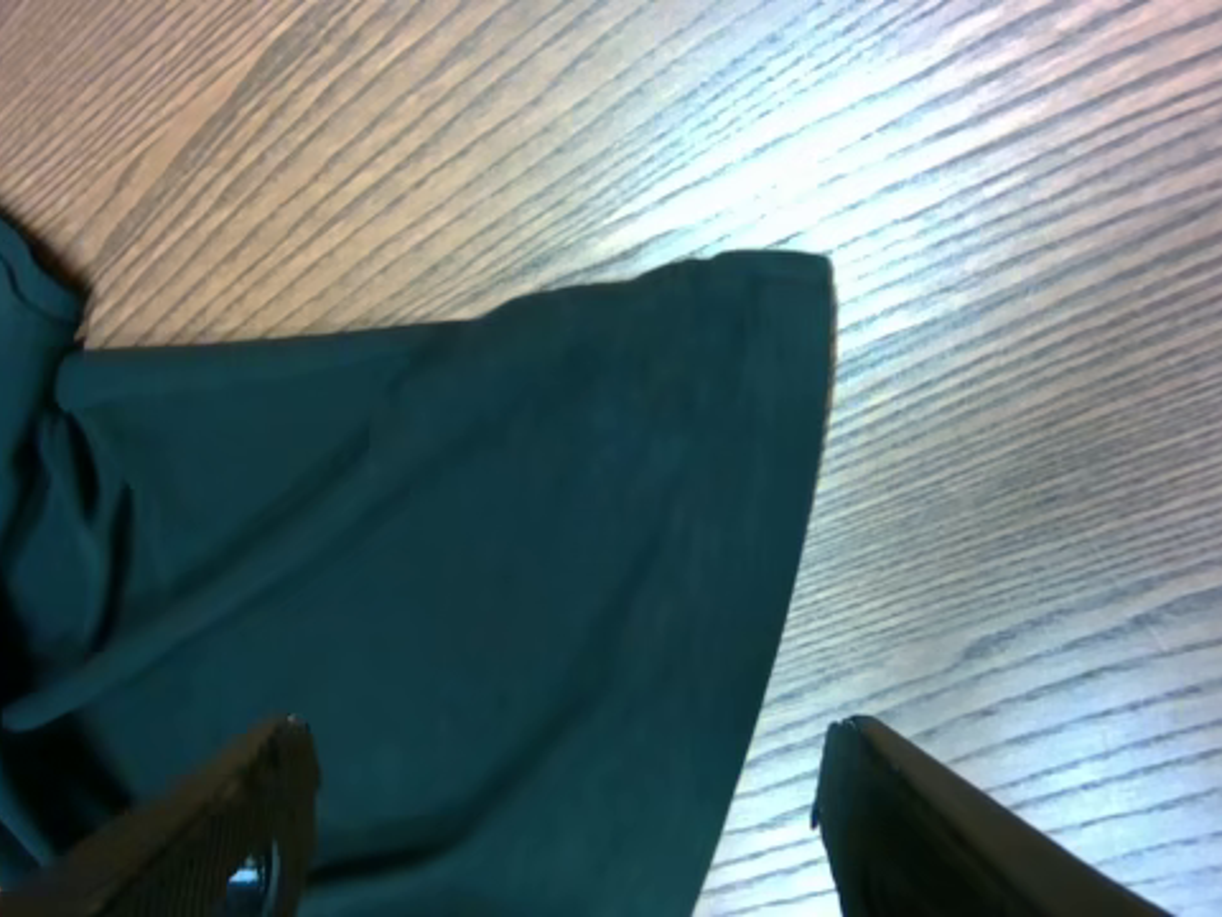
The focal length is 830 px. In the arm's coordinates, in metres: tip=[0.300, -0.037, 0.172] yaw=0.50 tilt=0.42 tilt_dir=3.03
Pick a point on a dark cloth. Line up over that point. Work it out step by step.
Dark cloth: at (428, 536)
Going straight down, the gripper lands at: (766, 465)
Offset right in the image ~ -0.123 m
Offset up in the image ~ -0.037 m
Image right, in the arm's axes = (cos(yaw), sin(yaw)) = (cos(0.50), sin(0.50)) = (0.878, 0.479)
Image up, in the arm's axes = (-sin(yaw), cos(yaw)) = (-0.479, 0.878)
Move = offset right * image right + offset up * image up = -0.123 * (0.878, 0.479) + (-0.037) * (-0.479, 0.878) = (-0.090, -0.091) m
Goal = tip + move = (0.300, -0.037) + (-0.090, -0.091) = (0.210, -0.128) m
Distance to move = sqrt((-0.090)**2 + (-0.091)**2) = 0.128 m
Lined up before moving (within 0.02 m)? 0.128 >= 0.02, so no
